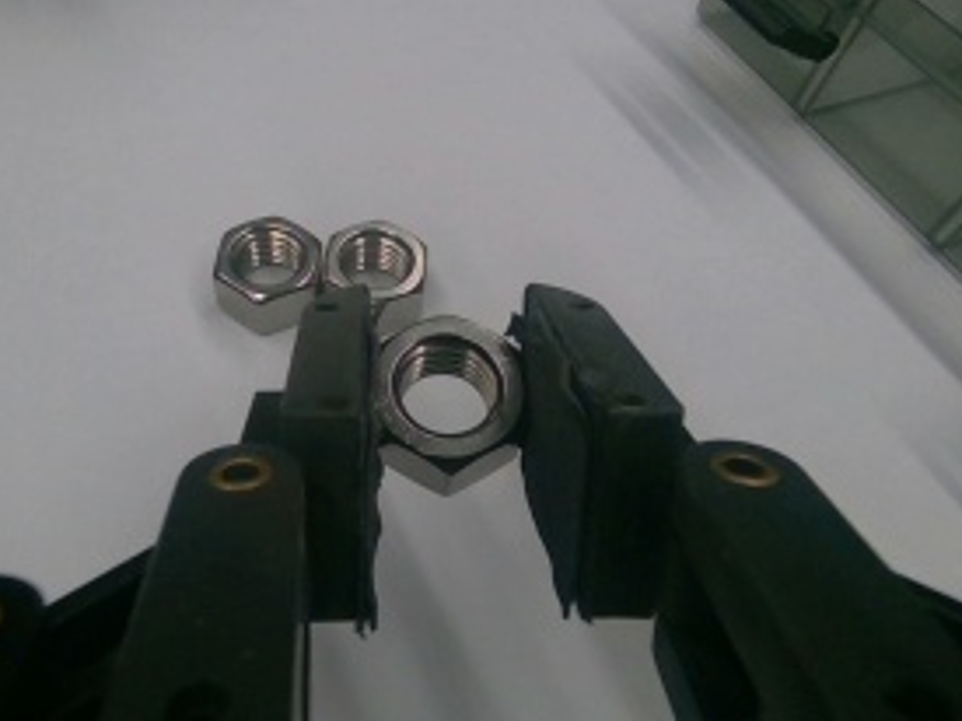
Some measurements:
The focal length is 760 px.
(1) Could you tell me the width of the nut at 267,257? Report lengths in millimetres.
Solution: Edge to edge, the nut at 267,257 spans 20 mm.
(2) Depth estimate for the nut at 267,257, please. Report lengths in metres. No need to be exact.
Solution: The nut at 267,257 has a depth from the camera of 0.16 m.
